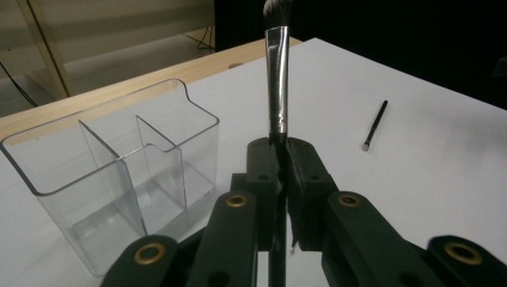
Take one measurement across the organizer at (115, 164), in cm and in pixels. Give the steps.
Real size ≈ 12.8 cm
Edge pixels: (47, 211), (194, 104)
Apparent size = √((194 − 47)² + (211 − 104)²) = 182 px
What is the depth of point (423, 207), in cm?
28.3
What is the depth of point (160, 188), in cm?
19.3
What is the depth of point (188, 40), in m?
2.132
